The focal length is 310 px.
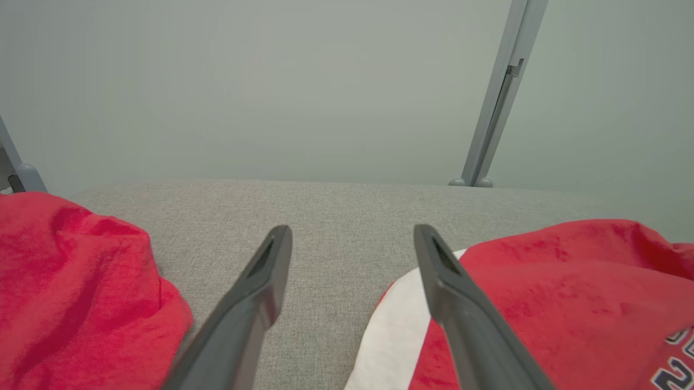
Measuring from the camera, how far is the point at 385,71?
601mm

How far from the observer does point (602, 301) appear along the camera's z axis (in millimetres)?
172

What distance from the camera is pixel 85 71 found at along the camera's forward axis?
585mm

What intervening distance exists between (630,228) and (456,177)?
1.651 feet

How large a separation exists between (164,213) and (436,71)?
0.530 m

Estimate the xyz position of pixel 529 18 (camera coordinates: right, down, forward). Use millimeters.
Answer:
(342, -333, 564)

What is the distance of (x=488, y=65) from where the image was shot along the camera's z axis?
59.8cm

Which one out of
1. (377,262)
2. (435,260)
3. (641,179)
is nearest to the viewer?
(435,260)

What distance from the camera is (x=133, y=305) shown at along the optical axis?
18.5 cm

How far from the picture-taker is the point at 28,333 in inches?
5.70

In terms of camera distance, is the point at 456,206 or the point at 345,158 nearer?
the point at 456,206

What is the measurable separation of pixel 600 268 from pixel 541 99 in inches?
22.63

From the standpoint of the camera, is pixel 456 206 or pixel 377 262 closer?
pixel 377 262

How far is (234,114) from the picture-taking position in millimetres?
636

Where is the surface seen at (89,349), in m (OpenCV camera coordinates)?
(-0.140, 0.084, 0.162)

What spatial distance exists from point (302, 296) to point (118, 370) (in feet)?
0.361

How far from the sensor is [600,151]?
695mm

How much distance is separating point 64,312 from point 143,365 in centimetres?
5.1

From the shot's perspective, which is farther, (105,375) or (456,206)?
(456,206)

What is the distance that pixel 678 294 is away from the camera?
0.558ft

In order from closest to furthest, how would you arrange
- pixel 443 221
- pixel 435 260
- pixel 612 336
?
pixel 435 260, pixel 612 336, pixel 443 221

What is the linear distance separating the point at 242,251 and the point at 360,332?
0.125 meters

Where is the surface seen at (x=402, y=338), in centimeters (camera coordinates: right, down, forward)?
(3.2, 8.2, 17.0)
